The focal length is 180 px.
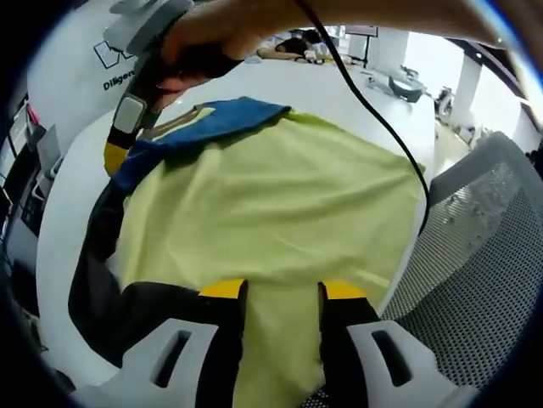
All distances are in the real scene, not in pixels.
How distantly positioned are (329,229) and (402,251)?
77 mm

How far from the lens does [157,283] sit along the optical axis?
10.3 cm

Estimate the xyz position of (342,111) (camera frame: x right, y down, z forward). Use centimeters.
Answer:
(13.9, -19.3, 32.6)

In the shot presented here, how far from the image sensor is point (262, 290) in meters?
0.118

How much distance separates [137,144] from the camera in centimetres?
20.3

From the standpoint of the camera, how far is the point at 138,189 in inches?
6.18

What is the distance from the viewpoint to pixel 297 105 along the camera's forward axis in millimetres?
328

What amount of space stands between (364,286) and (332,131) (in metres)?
0.232

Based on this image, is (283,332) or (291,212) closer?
(283,332)

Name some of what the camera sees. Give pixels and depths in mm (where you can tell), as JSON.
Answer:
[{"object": "mesh chair", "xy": [483, 255]}, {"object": "garment", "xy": [280, 212], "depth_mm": 161}, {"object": "white table", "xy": [67, 195]}]

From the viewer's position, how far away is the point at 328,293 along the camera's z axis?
9.0 centimetres

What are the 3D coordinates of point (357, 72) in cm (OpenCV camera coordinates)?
(55.3, -88.7, 88.9)

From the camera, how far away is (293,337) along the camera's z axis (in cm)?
9.6

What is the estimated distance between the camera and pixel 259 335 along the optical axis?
0.097m

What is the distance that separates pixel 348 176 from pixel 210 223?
154 mm

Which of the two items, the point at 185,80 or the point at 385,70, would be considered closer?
the point at 185,80

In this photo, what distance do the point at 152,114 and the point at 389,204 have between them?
25.4 centimetres

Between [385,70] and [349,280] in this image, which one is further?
[385,70]
